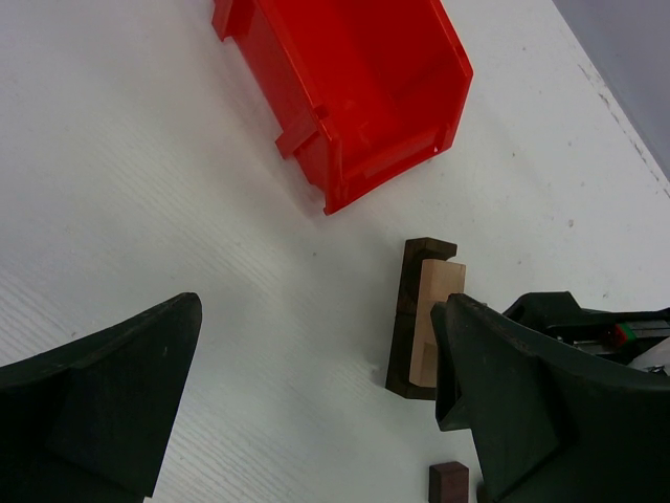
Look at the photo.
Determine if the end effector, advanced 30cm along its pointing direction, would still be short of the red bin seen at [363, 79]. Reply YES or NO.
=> NO.
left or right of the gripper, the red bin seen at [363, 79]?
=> The answer is right.
